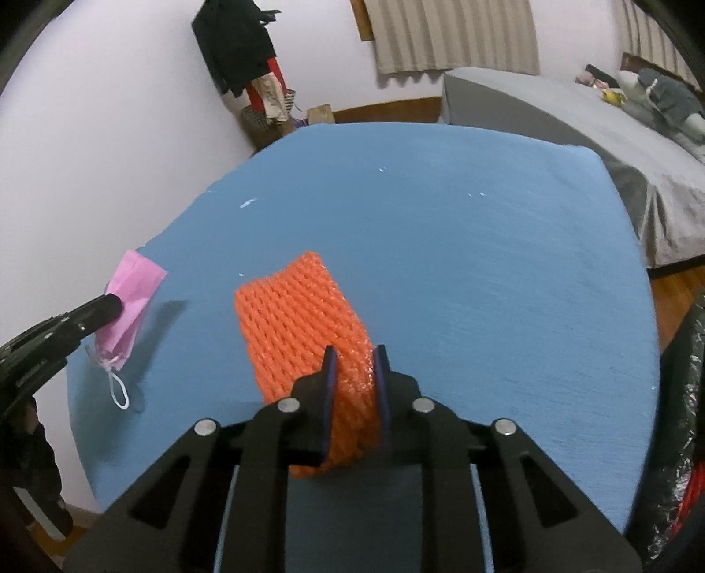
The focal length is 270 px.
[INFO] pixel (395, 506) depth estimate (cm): 9
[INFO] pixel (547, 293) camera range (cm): 14
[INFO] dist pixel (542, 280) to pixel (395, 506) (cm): 16
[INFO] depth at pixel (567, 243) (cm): 16
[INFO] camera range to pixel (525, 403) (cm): 11
